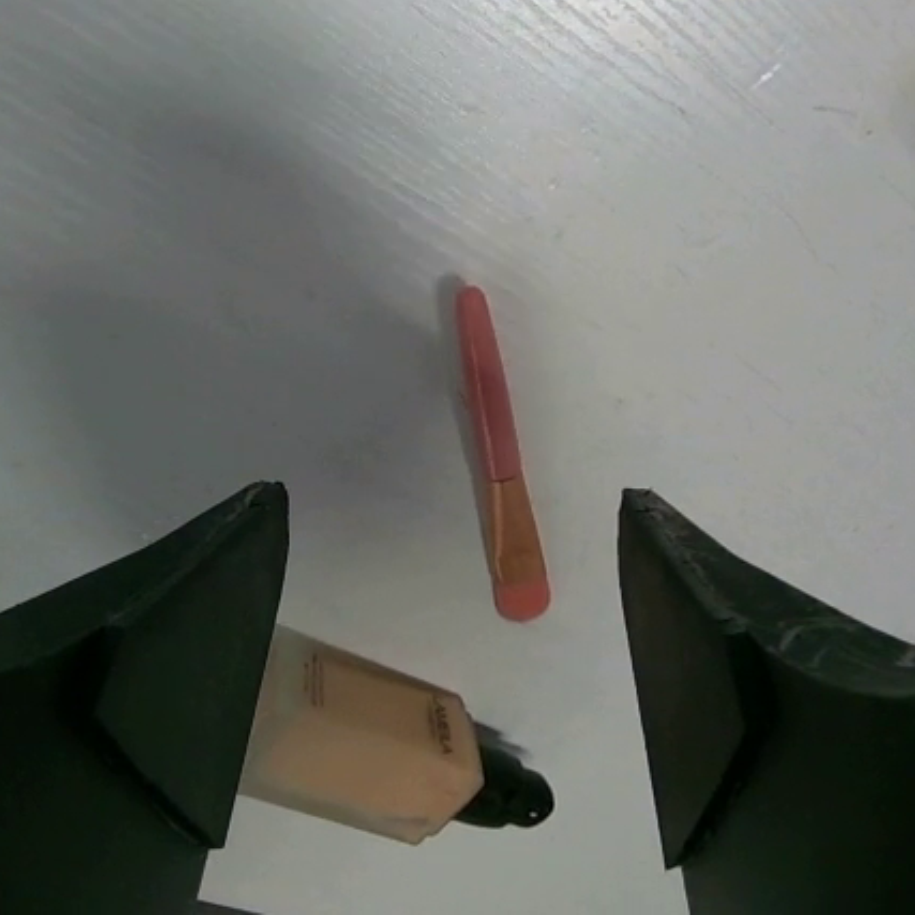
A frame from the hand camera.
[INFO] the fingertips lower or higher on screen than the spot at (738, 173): lower
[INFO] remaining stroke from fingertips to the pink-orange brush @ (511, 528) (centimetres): 3.4
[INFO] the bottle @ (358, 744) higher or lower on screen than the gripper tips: lower
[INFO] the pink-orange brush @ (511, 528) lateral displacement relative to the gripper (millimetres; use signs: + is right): +14
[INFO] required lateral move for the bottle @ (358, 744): left
